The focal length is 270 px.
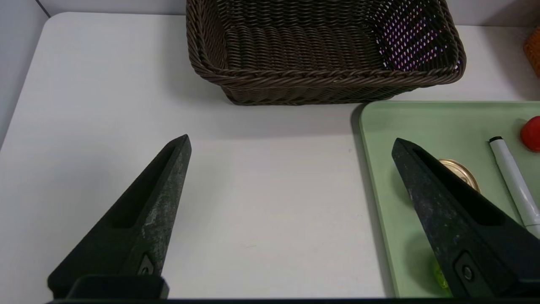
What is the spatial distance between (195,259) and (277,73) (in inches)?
8.09

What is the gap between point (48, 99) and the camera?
1.108ft

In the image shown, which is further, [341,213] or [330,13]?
[330,13]

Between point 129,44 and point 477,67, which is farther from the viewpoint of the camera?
point 477,67

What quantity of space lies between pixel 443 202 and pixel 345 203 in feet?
0.780

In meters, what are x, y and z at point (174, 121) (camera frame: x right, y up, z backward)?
(-0.119, 0.040, -0.341)

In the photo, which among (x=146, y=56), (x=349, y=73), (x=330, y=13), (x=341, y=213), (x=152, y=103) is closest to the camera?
(x=349, y=73)

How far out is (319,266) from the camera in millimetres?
289

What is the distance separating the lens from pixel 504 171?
0.347 metres

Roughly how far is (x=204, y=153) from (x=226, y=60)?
0.451 ft

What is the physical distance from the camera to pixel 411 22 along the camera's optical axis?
0.359 meters

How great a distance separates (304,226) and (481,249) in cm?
23.9

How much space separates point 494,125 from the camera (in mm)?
386

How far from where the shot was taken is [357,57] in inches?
15.99

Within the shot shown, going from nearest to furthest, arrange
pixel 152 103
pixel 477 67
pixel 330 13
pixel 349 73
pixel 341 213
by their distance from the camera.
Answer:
pixel 349 73 → pixel 341 213 → pixel 152 103 → pixel 330 13 → pixel 477 67

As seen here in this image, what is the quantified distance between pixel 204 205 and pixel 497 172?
37.8cm

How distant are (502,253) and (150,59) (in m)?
0.414

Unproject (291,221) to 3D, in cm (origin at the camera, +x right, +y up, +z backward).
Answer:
(2.5, -7.5, -30.5)

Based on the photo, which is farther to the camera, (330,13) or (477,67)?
(477,67)

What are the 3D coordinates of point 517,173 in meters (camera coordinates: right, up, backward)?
(0.313, -0.025, -0.339)

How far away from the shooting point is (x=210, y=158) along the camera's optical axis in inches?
12.84

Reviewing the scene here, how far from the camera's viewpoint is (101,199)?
11.57 inches

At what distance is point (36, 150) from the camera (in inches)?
12.16
